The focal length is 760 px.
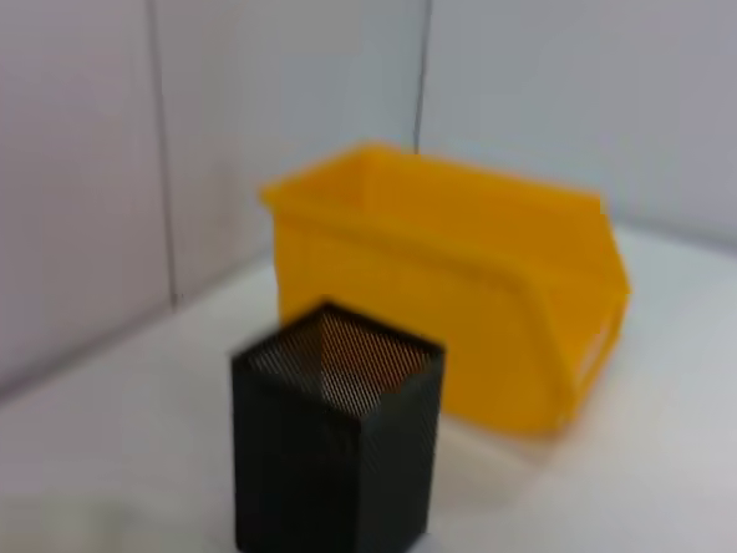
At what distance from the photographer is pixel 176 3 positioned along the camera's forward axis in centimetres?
50.2

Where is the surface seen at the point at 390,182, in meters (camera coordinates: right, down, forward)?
(0.016, -0.071, 0.568)

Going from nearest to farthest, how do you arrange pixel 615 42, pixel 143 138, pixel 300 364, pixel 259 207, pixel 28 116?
pixel 300 364, pixel 28 116, pixel 143 138, pixel 259 207, pixel 615 42

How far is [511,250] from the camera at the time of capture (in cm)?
54.2

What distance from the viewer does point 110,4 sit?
45.7cm

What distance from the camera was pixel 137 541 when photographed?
323mm

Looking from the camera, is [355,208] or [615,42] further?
[615,42]

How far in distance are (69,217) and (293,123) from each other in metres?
0.235

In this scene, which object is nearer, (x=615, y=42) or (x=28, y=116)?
(x=28, y=116)

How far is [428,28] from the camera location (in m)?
0.822

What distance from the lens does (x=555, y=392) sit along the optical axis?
16.88 inches

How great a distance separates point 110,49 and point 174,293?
0.639 ft

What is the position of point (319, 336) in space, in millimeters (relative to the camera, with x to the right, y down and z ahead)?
(-25, 31, 384)

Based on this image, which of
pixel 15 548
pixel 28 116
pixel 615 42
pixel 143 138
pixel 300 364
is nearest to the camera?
pixel 15 548

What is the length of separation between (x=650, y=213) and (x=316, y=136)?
14.13 inches

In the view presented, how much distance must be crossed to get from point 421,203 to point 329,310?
20.3 centimetres

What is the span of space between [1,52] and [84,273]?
15.2 cm

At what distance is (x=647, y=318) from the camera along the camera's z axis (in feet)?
2.032

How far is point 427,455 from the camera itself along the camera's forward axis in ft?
1.202

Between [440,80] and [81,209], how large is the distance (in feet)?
1.560

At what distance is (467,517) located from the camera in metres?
0.409

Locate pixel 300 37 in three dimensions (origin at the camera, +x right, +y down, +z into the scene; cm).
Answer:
(-5.6, -19.7, 62.8)

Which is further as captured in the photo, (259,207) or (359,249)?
(259,207)
